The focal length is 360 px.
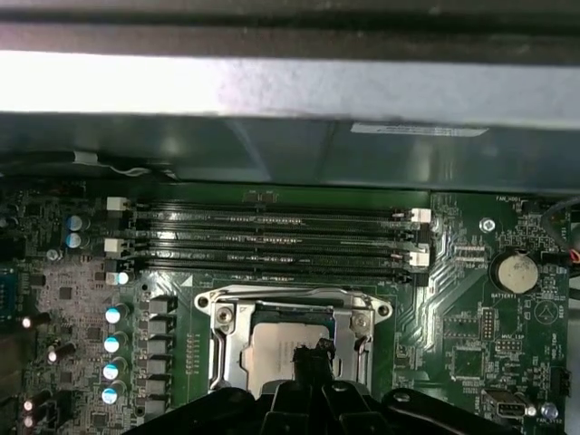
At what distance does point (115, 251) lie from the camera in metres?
0.174

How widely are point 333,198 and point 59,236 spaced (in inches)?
5.90

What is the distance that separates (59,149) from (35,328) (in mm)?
113

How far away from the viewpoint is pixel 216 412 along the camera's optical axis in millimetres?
98

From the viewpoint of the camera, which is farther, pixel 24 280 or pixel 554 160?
pixel 24 280

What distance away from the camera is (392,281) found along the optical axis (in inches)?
7.35

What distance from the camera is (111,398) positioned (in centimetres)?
18.3

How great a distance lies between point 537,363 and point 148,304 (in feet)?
0.682

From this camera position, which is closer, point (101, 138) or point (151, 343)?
point (101, 138)

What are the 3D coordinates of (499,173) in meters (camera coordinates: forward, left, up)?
(0.139, -0.082, 0.019)

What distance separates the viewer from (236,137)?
0.103m

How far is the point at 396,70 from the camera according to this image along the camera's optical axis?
38 mm

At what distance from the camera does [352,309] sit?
0.604ft

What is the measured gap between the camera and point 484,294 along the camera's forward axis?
187 mm

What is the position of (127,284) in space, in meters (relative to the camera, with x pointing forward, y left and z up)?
(0.192, 0.087, -0.033)

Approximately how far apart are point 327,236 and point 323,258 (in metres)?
0.012

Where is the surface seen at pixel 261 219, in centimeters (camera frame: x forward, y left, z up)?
(18.9, 1.4, 0.1)

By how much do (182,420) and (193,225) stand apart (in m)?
0.112

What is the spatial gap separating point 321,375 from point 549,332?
5.47 inches

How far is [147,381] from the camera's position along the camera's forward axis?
0.185m

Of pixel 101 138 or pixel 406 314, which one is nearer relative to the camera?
pixel 101 138
